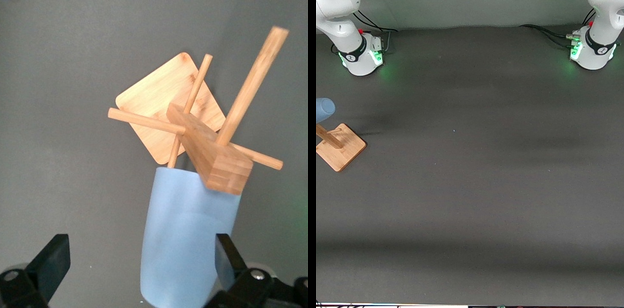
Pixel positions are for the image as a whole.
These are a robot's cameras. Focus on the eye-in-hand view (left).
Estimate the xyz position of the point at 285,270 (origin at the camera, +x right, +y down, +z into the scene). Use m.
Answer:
(0.320, 0.284, 0.599)

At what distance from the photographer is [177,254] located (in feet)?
0.614

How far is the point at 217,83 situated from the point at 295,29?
166 millimetres

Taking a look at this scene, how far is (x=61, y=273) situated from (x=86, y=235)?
1.460 ft

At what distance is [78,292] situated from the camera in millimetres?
600

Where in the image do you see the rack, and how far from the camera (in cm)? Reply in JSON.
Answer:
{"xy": [158, 108], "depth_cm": 47.3}

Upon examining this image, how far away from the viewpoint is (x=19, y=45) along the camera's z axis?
1.453 feet

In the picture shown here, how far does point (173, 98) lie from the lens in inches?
18.46

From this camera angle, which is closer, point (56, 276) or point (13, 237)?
point (56, 276)

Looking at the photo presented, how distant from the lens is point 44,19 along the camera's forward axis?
43.2 centimetres

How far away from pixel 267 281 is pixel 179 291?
0.105m

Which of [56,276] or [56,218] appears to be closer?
[56,276]

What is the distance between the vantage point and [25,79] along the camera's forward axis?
459 millimetres

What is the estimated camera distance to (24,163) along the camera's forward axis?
504 millimetres

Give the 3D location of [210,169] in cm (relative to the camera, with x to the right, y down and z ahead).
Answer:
(3.6, 1.0, 15.9)

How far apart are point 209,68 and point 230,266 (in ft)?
1.354

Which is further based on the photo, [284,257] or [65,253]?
[284,257]

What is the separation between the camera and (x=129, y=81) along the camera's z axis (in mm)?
466

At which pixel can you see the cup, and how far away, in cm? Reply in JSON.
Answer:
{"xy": [187, 244], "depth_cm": 18.5}
